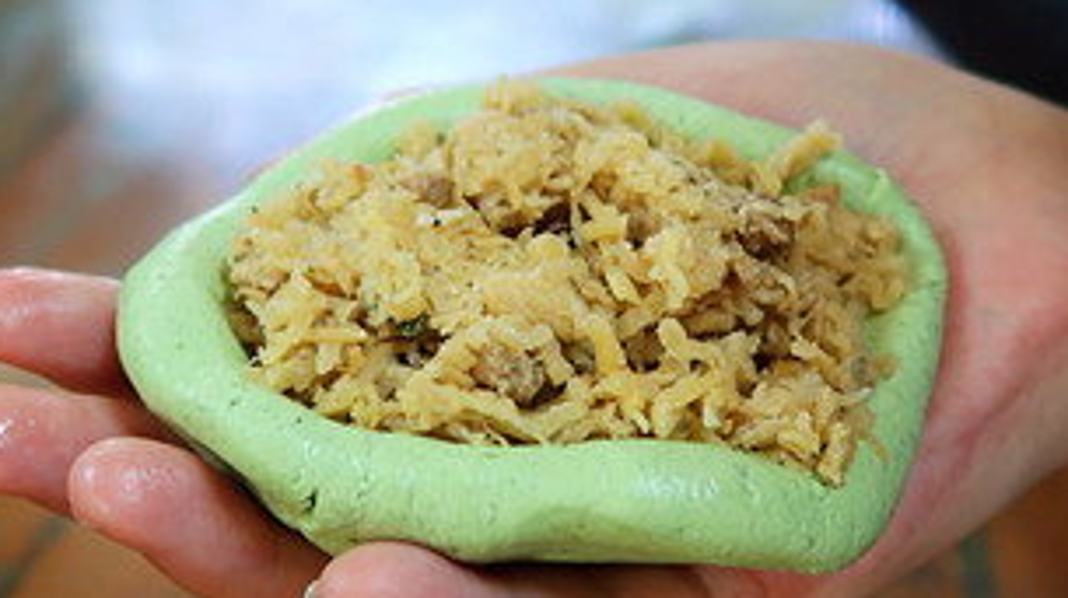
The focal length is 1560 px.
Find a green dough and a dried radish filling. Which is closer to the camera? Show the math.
Green dough: at (526, 473), depth ≈ 20.4 cm
Dried radish filling: at (572, 285), depth ≈ 22.8 cm
Depths: 20.4 < 22.8
Closer: green dough
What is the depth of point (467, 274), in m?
0.230
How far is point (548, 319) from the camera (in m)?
0.224
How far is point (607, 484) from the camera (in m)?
0.201
